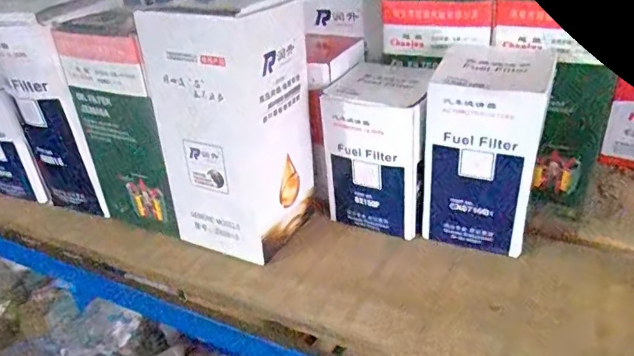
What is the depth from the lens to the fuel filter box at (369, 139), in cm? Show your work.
Edge pixels: (377, 63), (363, 227)
Real span parallel to the image plane ≈ 15.2 cm
Span in the image = √((377 − 363)² + (227 − 63)²) = 165 px
Focal length ≈ 510 px
Distance from the camera = focal length × real span / span in the image = 510 × 15.2 / 165 = 47.0 cm
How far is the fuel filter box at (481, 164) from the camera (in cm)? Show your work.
Edge pixels: (499, 47), (461, 246)
Real span parallel to the image plane ≈ 17.5 cm
Span in the image = √((499 − 461)² + (246 − 47)²) = 203 px
Distance from the camera = focal length × real span / span in the image = 510 × 17.5 / 203 = 44.0 cm
